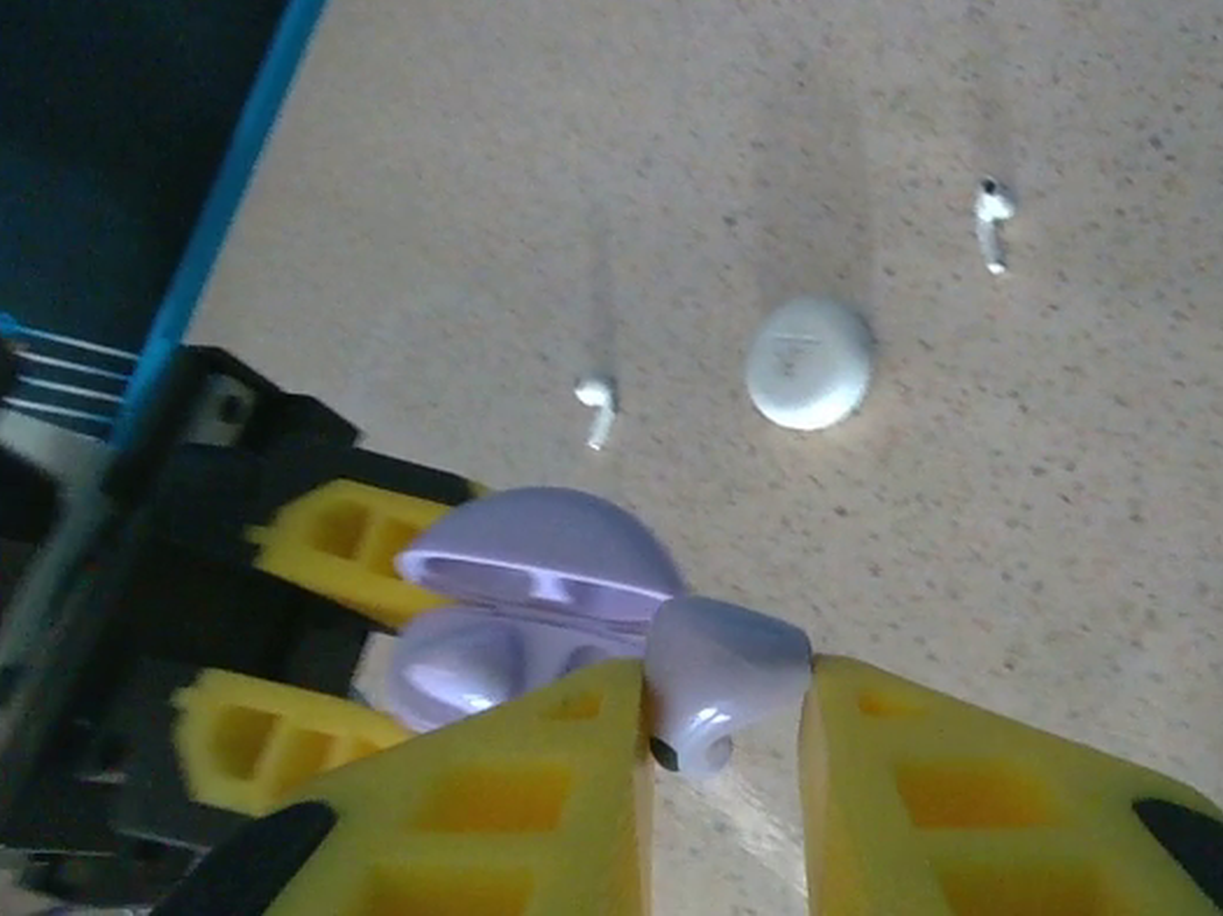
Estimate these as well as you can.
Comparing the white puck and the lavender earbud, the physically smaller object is the lavender earbud.
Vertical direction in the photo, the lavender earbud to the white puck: up.
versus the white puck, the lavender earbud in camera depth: closer
